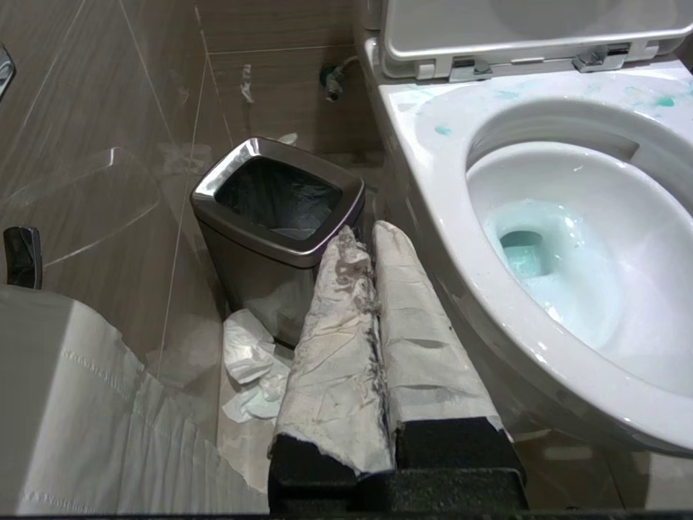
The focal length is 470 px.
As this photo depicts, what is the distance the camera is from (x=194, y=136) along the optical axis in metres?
0.774

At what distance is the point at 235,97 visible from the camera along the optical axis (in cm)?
104.0

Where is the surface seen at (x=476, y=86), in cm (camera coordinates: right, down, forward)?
(16.9, -22.5, 61.3)

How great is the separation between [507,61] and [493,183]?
0.159m

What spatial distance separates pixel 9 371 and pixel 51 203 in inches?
7.86

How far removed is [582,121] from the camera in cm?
62.0

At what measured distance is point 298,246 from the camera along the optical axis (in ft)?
1.997

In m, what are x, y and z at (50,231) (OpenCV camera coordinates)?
(-0.213, -0.021, 0.323)

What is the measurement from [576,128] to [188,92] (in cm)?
59.5

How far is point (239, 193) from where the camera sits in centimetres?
73.3

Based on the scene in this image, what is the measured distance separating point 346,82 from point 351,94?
3.2 centimetres

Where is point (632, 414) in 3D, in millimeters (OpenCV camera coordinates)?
(217, 118, 360)

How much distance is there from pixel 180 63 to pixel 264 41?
0.262 meters

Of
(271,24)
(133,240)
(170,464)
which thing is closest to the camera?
(170,464)

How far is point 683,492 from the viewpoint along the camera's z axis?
712 millimetres

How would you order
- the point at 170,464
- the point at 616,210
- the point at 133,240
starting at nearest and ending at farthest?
the point at 170,464
the point at 133,240
the point at 616,210

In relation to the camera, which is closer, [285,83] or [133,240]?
[133,240]

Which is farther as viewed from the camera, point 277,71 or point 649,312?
point 277,71

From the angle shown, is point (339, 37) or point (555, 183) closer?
point (555, 183)

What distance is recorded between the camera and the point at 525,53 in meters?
0.610

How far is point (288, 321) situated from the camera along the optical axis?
0.767m

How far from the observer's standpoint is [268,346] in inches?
31.46

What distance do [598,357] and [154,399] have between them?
34.2 cm
